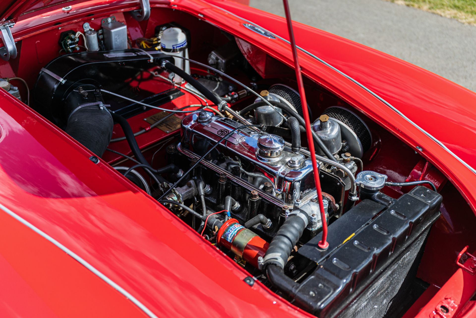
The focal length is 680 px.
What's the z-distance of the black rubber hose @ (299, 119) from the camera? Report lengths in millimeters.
about 1760 millimeters
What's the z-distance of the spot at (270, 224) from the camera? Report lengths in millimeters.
about 1596 millimeters
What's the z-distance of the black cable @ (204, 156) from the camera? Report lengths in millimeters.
about 1641 millimeters
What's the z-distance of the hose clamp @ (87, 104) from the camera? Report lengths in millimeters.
about 1766 millimeters
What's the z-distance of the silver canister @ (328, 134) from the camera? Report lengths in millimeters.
about 1692 millimeters
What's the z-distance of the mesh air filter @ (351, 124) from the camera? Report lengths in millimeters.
about 1785 millimeters
